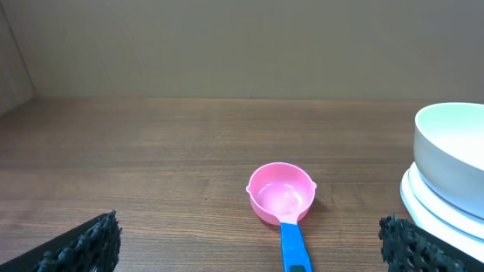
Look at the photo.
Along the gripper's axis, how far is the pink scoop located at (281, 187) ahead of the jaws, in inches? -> 8.5 in
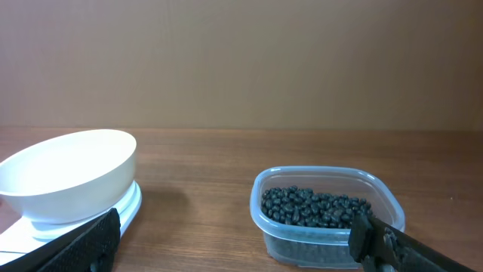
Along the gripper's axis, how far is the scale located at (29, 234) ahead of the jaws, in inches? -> 6.2 in
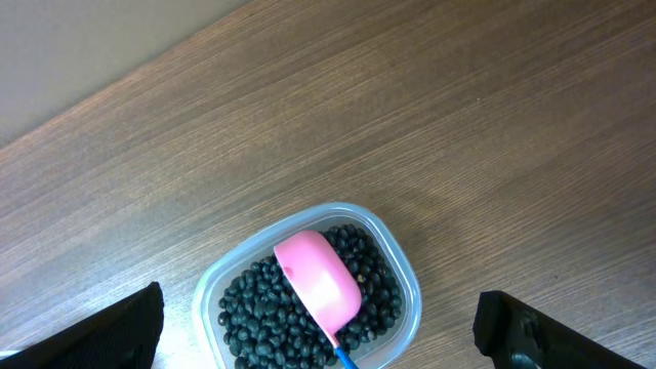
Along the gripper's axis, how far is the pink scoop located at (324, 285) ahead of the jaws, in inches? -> 3.8 in
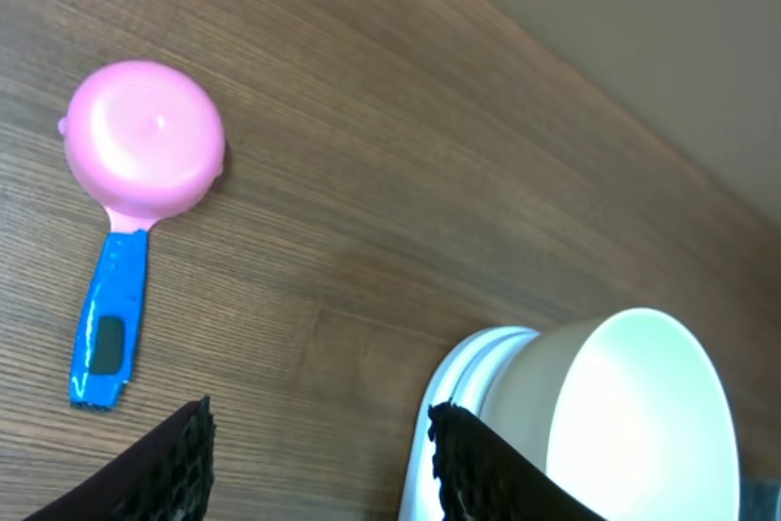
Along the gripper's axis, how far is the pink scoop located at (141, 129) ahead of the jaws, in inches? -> 5.6 in
